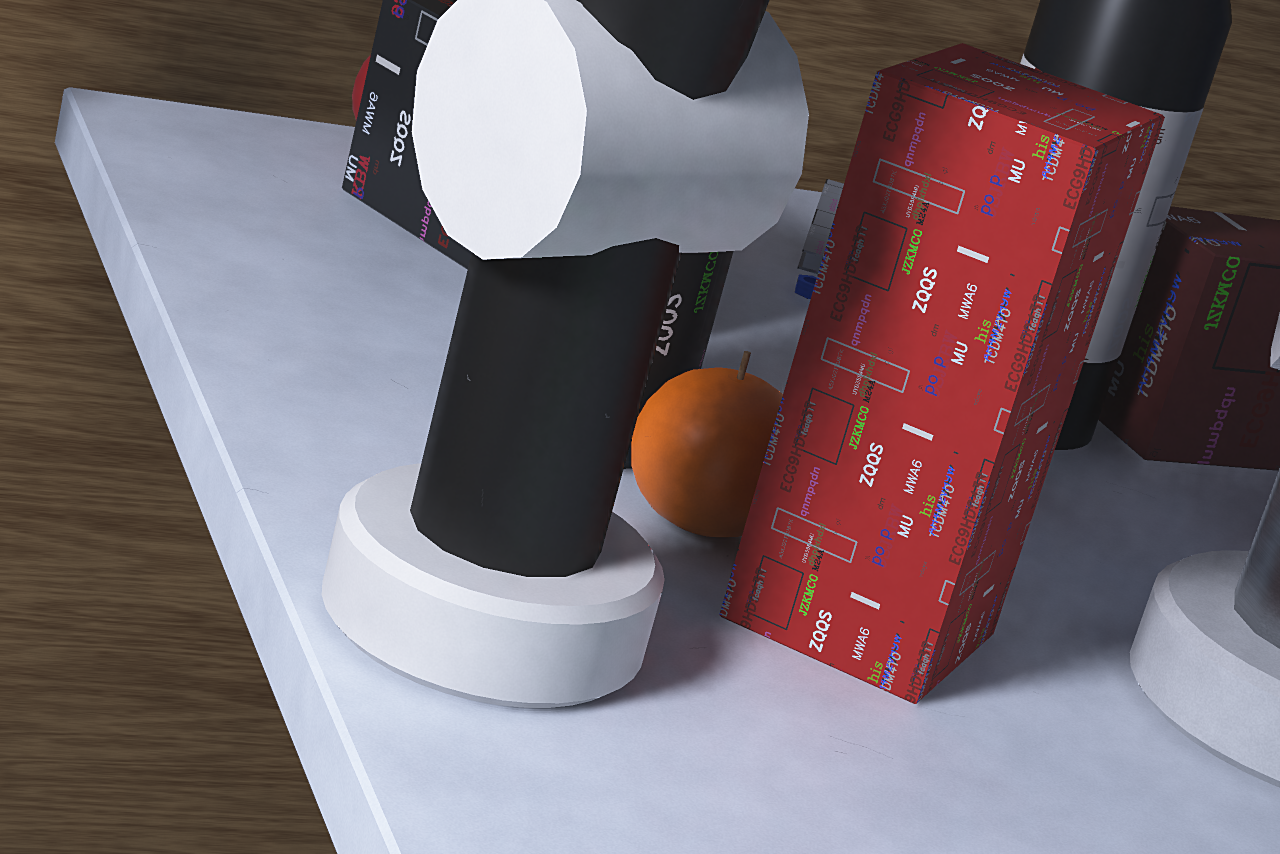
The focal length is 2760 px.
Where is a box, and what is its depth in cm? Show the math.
Pixel: (937, 363)
Endpoints: (831, 666), (1029, 67)
Size in pixels = √((1029 − 831)² + (666 − 67)²) = 631 px
Real size ≈ 20.5 cm
Depth = focal length × real size / size in pixels = 2760 × 20.5 / 631 = 89.7 cm
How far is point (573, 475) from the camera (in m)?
0.819
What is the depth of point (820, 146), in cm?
178.8
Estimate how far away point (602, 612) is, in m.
0.822
